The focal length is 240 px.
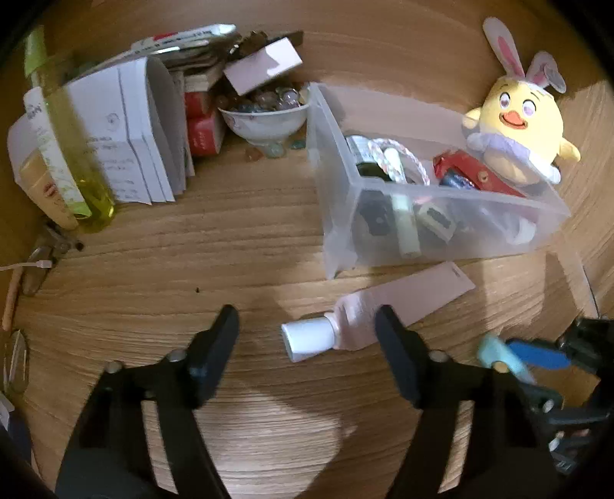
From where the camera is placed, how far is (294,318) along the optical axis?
5.35 inches

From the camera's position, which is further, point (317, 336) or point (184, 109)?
point (184, 109)

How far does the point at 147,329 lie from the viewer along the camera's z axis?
0.121 meters

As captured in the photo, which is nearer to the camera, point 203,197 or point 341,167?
point 341,167

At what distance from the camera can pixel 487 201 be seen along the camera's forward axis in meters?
0.104

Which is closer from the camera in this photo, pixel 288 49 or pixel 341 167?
pixel 341 167

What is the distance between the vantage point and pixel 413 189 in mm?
96

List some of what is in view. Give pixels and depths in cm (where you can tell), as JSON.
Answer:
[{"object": "white cap", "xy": [309, 338], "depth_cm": 10.8}, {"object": "yellow-green bottle", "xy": [73, 142]}, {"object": "yellow chick plush", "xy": [518, 127]}, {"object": "clear plastic bin", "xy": [422, 230]}, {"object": "pink box", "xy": [265, 65], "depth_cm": 17.5}]

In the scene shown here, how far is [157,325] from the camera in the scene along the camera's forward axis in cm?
12.4

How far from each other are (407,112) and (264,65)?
15.5cm

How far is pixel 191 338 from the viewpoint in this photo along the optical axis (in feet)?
0.401

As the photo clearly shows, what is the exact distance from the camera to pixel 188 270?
15.0cm

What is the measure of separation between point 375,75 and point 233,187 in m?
0.249

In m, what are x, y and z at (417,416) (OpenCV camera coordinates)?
(0.064, 0.098, 0.099)

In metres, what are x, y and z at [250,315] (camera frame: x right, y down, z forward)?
(-0.034, 0.041, 0.135)

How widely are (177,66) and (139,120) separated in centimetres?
5.6

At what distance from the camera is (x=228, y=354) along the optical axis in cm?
8.7

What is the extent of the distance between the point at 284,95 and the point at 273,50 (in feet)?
0.166
